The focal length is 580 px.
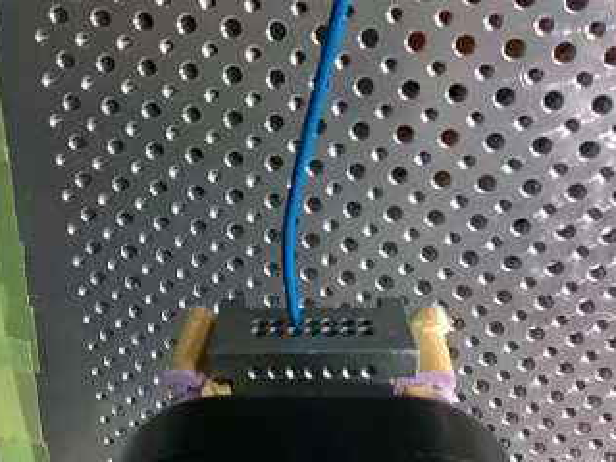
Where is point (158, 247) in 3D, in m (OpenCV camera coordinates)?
(-0.081, 0.009, 0.313)

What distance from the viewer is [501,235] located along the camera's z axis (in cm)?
28.0

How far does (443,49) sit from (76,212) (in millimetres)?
203

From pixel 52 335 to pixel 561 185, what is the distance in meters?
0.297

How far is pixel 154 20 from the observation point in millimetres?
259

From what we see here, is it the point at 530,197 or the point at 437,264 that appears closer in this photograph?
the point at 530,197

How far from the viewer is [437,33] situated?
0.244 meters

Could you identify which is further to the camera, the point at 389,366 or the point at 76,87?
the point at 76,87

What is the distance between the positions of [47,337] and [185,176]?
14.9 cm

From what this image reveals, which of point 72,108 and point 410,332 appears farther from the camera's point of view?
point 72,108

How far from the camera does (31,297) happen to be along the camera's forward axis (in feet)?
1.122

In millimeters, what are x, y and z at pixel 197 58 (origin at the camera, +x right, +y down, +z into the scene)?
(-50, -78, 264)

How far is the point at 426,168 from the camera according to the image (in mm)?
271

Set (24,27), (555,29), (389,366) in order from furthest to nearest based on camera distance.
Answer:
(24,27) > (555,29) > (389,366)

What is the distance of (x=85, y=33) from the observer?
26.6 cm

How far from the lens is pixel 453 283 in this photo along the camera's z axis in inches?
11.65

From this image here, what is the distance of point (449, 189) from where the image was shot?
27.4 cm

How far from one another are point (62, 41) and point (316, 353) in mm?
224

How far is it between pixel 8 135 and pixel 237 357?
240 mm

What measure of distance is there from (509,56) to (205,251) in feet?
0.572

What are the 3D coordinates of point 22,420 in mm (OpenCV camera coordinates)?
(-195, 129, 392)

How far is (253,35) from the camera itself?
256mm

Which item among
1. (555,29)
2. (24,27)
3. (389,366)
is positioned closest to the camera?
(389,366)
